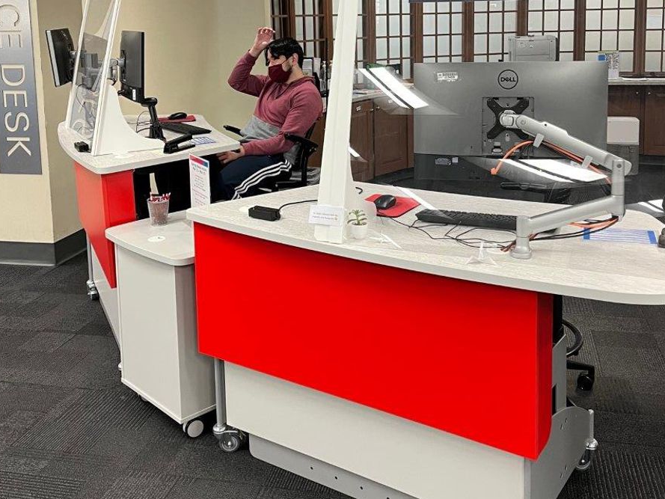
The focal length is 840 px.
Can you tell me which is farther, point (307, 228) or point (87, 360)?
point (87, 360)

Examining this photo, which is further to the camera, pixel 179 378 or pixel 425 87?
pixel 179 378

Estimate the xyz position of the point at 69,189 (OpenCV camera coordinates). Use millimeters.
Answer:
(-1646, -374, 5275)

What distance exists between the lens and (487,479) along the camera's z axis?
216 centimetres

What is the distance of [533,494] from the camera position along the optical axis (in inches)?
84.5

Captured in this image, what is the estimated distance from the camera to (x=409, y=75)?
2.23 metres

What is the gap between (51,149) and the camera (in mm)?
5068

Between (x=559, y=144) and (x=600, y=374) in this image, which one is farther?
(x=600, y=374)

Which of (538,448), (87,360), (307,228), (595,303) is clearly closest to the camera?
(538,448)

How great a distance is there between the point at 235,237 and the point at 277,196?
324 mm

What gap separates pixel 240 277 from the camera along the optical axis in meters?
2.57

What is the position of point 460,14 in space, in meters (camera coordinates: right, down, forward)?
(0.33, -0.60, 2.15)

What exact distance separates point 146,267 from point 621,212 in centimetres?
159

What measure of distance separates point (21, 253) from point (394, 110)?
365 centimetres

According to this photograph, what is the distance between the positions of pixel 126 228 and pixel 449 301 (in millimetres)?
1538

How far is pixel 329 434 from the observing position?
8.19 feet

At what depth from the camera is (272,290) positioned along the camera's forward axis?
2480 mm

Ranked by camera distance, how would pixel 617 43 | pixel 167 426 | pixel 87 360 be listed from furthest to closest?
pixel 617 43, pixel 87 360, pixel 167 426

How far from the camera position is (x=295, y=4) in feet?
24.7

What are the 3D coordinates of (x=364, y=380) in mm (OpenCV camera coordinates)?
(88, 359, 2304)

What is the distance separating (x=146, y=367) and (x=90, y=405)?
38 centimetres

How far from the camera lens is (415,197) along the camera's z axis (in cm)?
232

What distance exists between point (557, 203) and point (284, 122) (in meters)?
2.58
